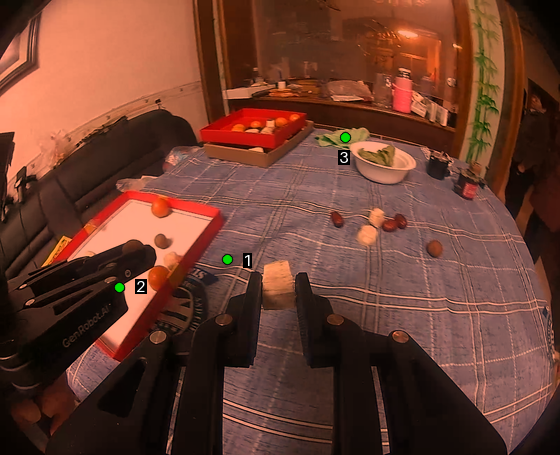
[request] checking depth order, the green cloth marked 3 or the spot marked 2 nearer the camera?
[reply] the spot marked 2
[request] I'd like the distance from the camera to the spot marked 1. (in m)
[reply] around 0.286 m
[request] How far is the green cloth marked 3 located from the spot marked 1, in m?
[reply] around 0.496 m
